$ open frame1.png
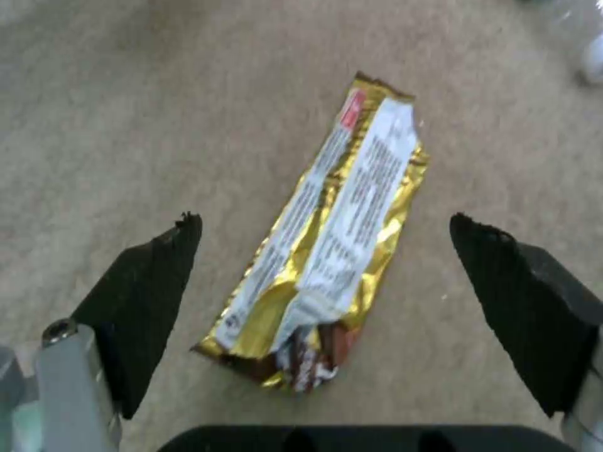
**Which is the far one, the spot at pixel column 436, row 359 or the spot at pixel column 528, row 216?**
The spot at pixel column 528, row 216.

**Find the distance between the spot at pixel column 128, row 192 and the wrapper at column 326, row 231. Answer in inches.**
5.3 in.

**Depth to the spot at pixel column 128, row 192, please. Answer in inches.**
8.0 in.

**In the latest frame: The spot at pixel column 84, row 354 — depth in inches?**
2.5 in.

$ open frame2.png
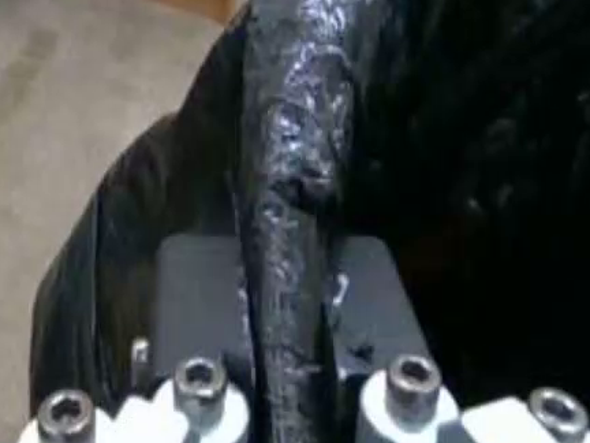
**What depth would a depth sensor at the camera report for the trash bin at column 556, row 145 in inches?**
8.5 in.

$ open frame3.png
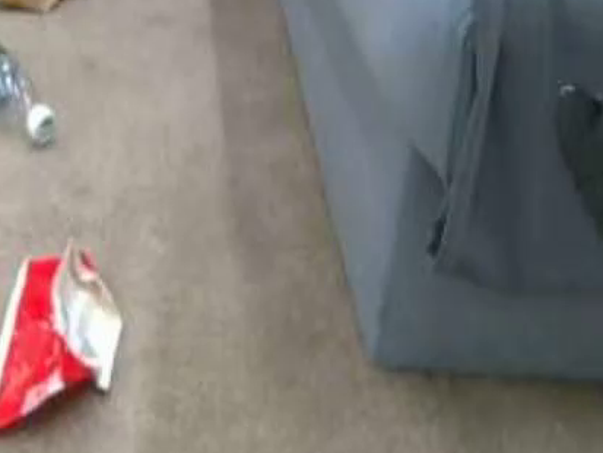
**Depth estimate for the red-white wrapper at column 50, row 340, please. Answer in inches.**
23.1 in.

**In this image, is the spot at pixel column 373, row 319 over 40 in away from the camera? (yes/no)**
No.

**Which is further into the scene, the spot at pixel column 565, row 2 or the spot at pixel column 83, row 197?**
The spot at pixel column 83, row 197.

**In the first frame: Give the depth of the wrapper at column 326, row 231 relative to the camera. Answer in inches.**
7.2 in.

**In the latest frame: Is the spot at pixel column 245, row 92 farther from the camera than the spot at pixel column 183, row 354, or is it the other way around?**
The spot at pixel column 245, row 92.

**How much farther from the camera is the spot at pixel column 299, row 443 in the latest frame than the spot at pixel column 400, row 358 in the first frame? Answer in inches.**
17.0 in.

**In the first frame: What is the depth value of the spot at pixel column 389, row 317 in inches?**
7.1 in.

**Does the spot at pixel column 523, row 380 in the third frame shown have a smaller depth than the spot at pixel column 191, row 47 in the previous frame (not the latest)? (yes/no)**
Yes.

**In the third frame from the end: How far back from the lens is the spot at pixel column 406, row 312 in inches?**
7.2 in.

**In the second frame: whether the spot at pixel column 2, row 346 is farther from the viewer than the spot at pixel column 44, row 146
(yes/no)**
No.

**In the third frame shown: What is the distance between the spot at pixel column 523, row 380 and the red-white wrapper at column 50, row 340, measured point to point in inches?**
16.6 in.

